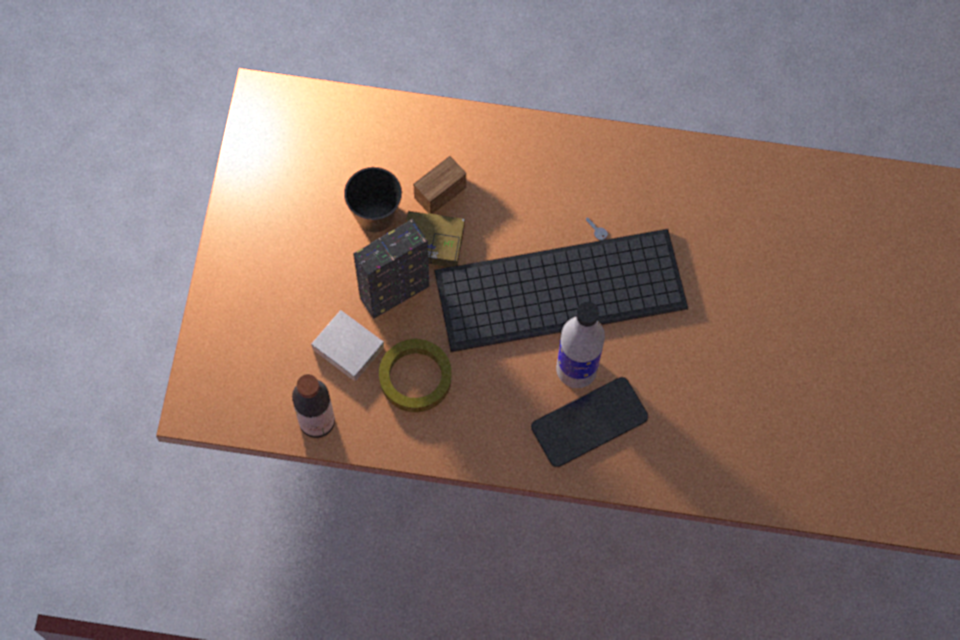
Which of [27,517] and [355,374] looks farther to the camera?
[27,517]

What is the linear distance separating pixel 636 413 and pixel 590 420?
68 mm

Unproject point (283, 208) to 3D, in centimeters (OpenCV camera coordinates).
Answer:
(-29.7, -16.9, 258.4)

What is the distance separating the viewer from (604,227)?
2.579 m

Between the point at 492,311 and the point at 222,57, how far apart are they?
1291 mm

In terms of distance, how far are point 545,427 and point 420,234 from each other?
13.18 inches

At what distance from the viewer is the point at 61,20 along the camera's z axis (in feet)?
11.737

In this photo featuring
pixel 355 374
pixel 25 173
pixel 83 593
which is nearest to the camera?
pixel 355 374

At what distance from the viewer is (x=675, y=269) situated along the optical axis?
2541 mm

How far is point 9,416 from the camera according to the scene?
3269 millimetres

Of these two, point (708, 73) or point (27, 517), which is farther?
point (708, 73)

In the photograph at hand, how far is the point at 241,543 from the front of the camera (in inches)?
125.46

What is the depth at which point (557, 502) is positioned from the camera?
3.222m

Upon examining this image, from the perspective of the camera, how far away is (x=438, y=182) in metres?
2.545

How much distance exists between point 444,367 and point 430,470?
0.494ft

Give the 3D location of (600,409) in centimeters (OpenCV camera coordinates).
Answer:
(17.4, 12.9, 246.8)

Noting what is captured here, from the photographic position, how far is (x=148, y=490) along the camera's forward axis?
322.1 centimetres
